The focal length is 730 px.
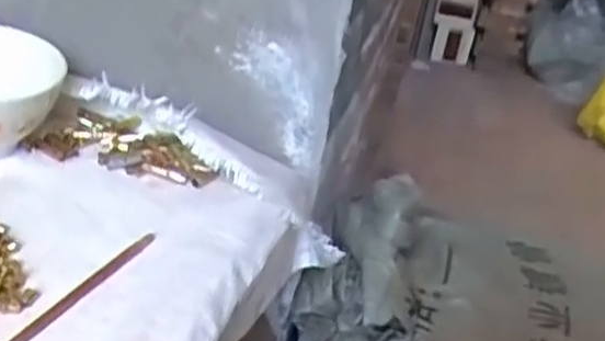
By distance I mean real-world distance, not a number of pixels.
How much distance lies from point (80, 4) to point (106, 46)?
0.042 m

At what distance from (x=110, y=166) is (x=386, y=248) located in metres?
0.340

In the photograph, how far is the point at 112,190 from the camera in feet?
1.940

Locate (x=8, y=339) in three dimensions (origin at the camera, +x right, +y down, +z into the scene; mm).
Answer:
(-185, 106, 446)

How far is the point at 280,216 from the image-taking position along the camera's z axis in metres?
0.599

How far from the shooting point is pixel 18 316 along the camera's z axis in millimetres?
463

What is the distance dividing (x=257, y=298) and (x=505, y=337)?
14.74 inches

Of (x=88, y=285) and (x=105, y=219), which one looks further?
(x=105, y=219)

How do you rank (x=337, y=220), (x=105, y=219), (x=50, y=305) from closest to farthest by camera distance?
(x=50, y=305), (x=105, y=219), (x=337, y=220)

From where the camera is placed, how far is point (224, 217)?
0.571 m

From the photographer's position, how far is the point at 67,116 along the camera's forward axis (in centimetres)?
66.5

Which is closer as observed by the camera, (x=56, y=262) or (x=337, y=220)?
(x=56, y=262)

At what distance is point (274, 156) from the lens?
0.666 metres

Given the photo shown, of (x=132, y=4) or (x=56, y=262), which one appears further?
(x=132, y=4)

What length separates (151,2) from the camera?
1.965ft

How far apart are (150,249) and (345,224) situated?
336mm

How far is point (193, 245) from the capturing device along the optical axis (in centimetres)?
53.8

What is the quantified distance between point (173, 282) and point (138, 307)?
1.28 inches

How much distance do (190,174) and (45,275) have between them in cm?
17.1

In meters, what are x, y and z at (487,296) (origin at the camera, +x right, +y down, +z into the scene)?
(0.219, 0.150, 0.873)

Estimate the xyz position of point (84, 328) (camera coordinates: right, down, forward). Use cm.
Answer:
(-14.0, 10.1, 45.8)

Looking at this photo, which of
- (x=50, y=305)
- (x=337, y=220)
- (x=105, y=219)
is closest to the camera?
(x=50, y=305)

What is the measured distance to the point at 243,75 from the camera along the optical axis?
0.631 metres
